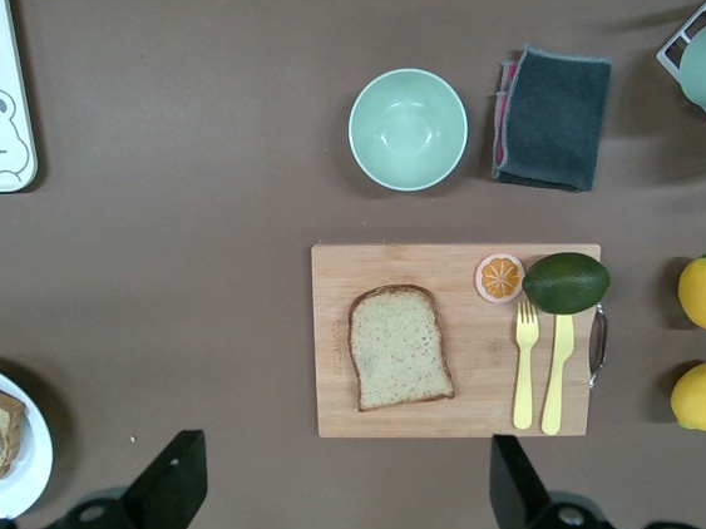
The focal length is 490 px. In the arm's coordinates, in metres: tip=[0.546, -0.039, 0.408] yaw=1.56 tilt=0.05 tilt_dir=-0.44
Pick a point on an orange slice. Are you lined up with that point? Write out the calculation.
Orange slice: pixel (499, 273)
Spot straight below the gripper: (378, 266)
Offset right in the picture ~ 0.137 m
Offset up in the picture ~ -0.010 m
Picture right, in the arm's axes = (cos(yaw), sin(yaw)) = (cos(1.56), sin(1.56)) = (0.011, 1.000)
Picture up, in the arm's axes = (-sin(yaw), cos(yaw)) = (-1.000, 0.011)
Move = offset right * picture right + offset up * picture up = 0.137 * (0.011, 1.000) + (-0.010) * (-1.000, 0.011) = (0.012, 0.137) m
Target = tip + move = (0.546, -0.039) + (0.012, 0.137) = (0.558, 0.098) m
Distance to move = sqrt(0.012**2 + 0.137**2) = 0.138 m
Lined up (within 0.02 m)? 0.138 >= 0.02, so no
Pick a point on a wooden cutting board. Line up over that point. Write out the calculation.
Wooden cutting board: pixel (477, 326)
Spot straight below the gripper: (378, 266)
Offset right in the picture ~ 0.114 m
Offset up in the picture ~ -0.073 m
Picture right, in the arm's axes = (cos(yaw), sin(yaw)) = (cos(1.56), sin(1.56)) = (0.011, 1.000)
Picture up, in the arm's axes = (-sin(yaw), cos(yaw)) = (-1.000, 0.011)
Move = offset right * picture right + offset up * picture up = 0.114 * (0.011, 1.000) + (-0.073) * (-1.000, 0.011) = (0.074, 0.113) m
Target = tip + move = (0.546, -0.039) + (0.074, 0.113) = (0.620, 0.074) m
Distance to move = sqrt(0.074**2 + 0.113**2) = 0.135 m
Lined up to begin with (within 0.02 m)? 0.135 >= 0.02, so no
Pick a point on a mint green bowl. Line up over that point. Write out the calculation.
Mint green bowl: pixel (408, 123)
Spot straight below the gripper: (378, 266)
Offset right in the picture ~ 0.034 m
Offset up in the picture ~ 0.157 m
Picture right, in the arm's axes = (cos(yaw), sin(yaw)) = (cos(1.56), sin(1.56)) = (0.011, 1.000)
Picture up, in the arm's axes = (-sin(yaw), cos(yaw)) = (-1.000, 0.011)
Move = offset right * picture right + offset up * picture up = 0.034 * (0.011, 1.000) + 0.157 * (-1.000, 0.011) = (-0.157, 0.036) m
Target = tip + move = (0.546, -0.039) + (-0.157, 0.036) = (0.389, -0.003) m
Distance to move = sqrt((-0.157)**2 + 0.036**2) = 0.161 m
Lined up to begin with (within 0.02 m)? 0.161 >= 0.02, so no
